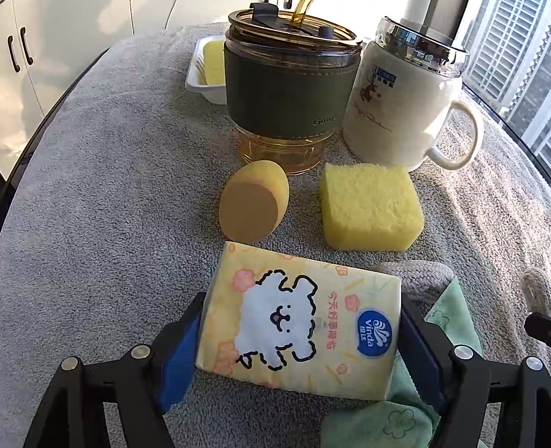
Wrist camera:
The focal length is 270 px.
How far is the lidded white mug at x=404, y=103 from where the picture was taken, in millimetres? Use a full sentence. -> Relative to the camera, the lidded white mug at x=404, y=103 sits at a depth of 162 mm.
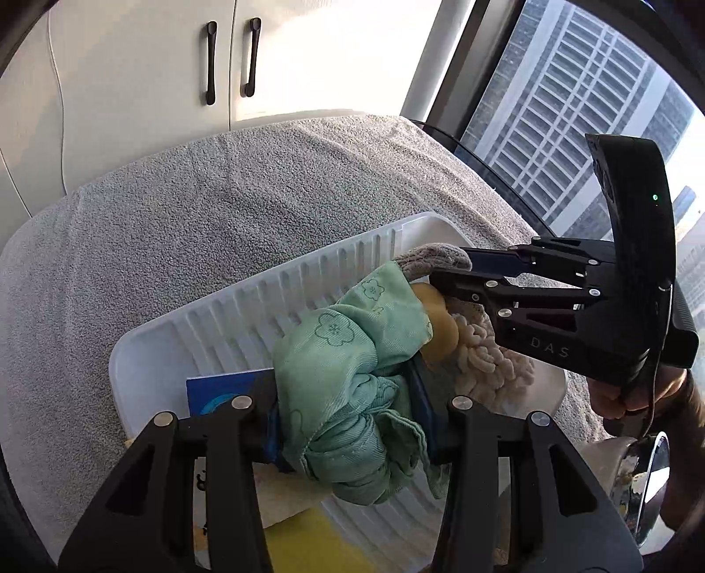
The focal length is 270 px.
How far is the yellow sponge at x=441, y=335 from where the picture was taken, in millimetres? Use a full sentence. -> Relative to the camera, the yellow sponge at x=441, y=335 sits at a depth of 146 mm.
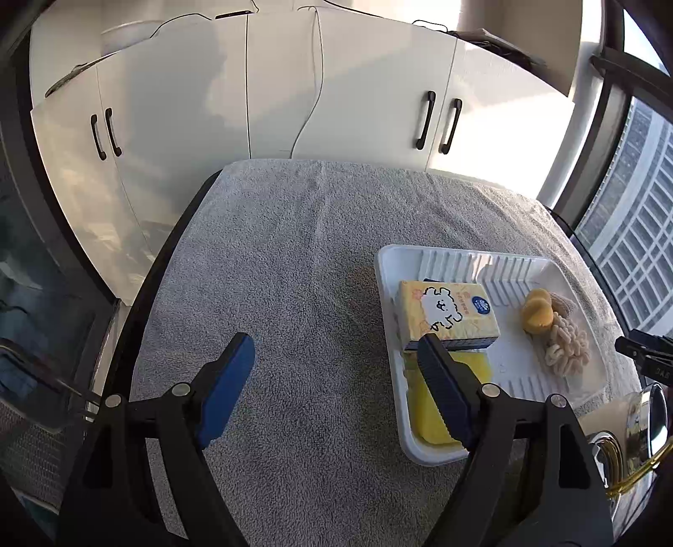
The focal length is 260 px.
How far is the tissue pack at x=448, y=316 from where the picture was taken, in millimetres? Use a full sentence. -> Relative to the camera, the tissue pack at x=448, y=316 sits at a depth of 167 mm.
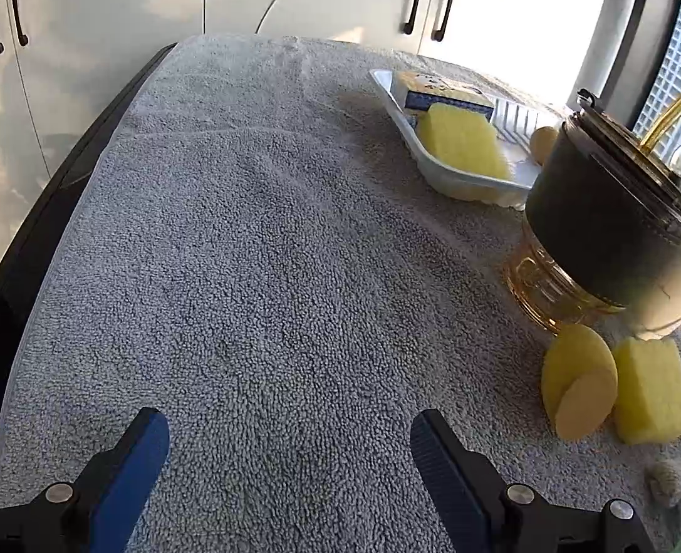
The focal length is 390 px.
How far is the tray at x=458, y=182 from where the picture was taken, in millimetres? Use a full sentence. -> Relative to the camera, the tray at x=458, y=182 sits at a depth of 234 mm.
